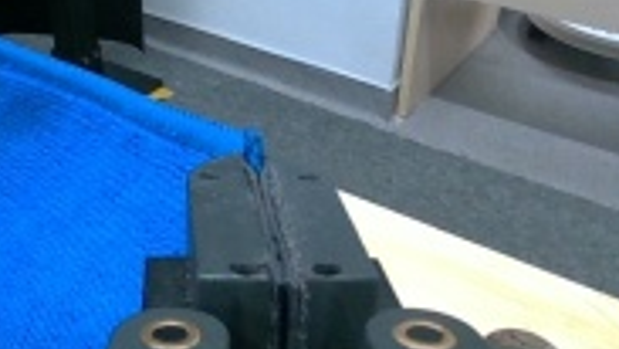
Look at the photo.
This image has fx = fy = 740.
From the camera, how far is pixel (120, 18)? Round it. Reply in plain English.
Pixel (120, 18) is at a depth of 73 inches.

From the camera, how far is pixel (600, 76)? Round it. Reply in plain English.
Pixel (600, 76) is at a depth of 77 inches.

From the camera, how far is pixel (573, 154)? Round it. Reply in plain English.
Pixel (573, 154) is at a depth of 66 inches.

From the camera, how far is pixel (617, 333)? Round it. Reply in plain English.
Pixel (617, 333) is at a depth of 19 inches.

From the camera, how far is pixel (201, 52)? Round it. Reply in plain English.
Pixel (201, 52) is at a depth of 79 inches.

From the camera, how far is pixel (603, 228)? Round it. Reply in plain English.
Pixel (603, 228) is at a depth of 59 inches.

